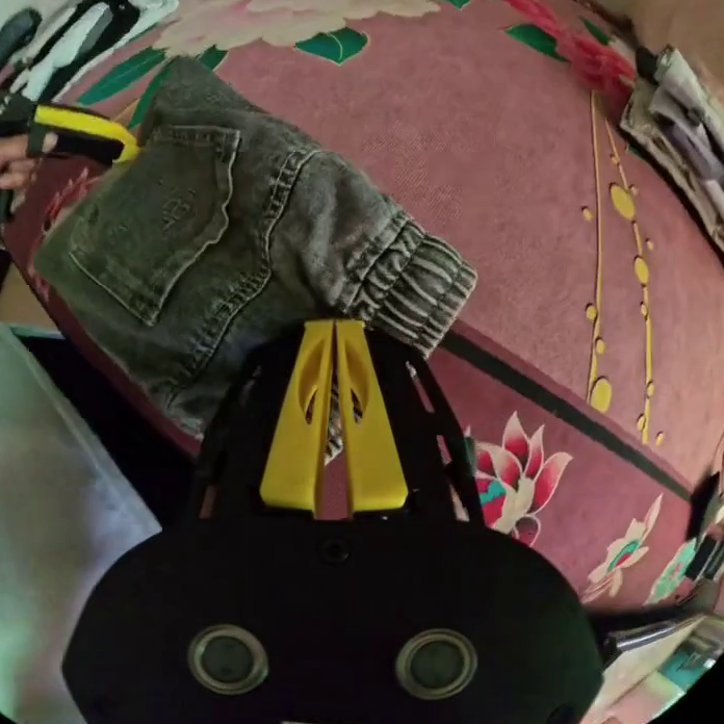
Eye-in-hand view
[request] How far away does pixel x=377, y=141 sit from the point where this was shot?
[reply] 253 mm
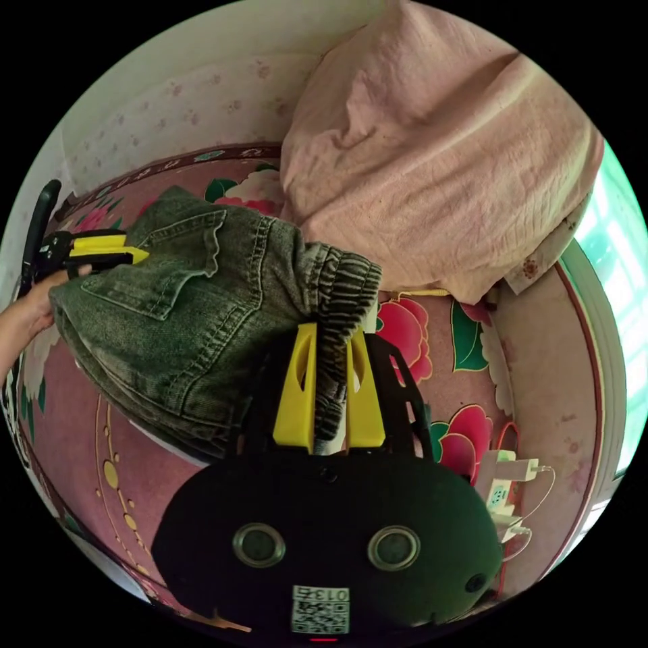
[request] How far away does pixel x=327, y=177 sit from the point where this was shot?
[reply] 271 mm
